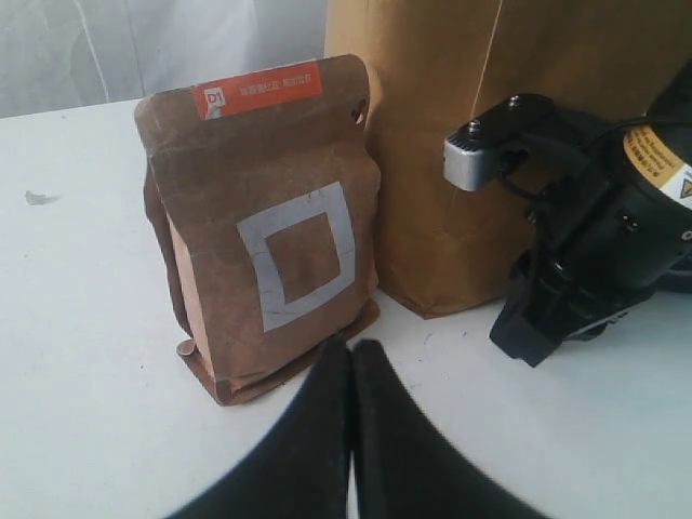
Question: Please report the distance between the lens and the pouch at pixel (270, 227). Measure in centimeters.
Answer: Around 25.3 cm.

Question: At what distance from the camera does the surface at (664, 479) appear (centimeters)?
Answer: Around 26.0 cm.

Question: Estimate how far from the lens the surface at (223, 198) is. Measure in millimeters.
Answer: Around 234 mm.

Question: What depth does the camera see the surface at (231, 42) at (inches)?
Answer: Around 28.1 in.

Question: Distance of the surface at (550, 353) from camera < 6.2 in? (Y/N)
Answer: N.

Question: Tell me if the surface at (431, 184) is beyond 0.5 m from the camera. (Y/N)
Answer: N.

